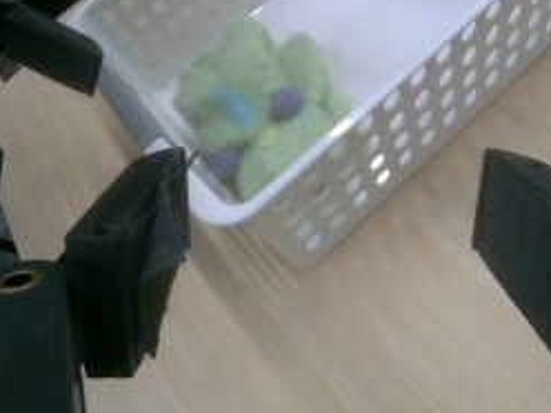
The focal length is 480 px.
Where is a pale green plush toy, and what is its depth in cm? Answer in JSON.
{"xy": [261, 105], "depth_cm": 25.0}
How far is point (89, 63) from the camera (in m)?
0.202
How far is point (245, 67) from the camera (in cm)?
25.2
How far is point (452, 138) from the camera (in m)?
0.251
